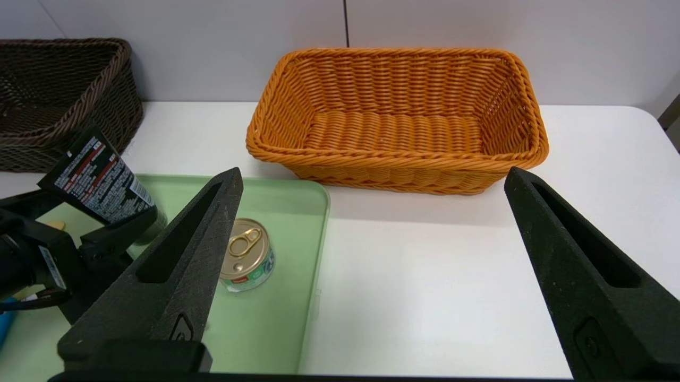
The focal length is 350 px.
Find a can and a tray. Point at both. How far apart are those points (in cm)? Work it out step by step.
Can: pixel (248, 256), depth: about 32.7 cm
Tray: pixel (253, 337), depth: about 31.3 cm
Difference in the image plane: about 7.2 cm
Depth difference = 32.7 - 31.3 = 1.4 cm
Total distance = sqrt(difference in the image plane^2 + depth difference^2) = sqrt(7.2^2 + 1.4^2) = 7.3 cm
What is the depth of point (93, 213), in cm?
32.2
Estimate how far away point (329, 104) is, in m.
0.484
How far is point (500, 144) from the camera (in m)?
0.383
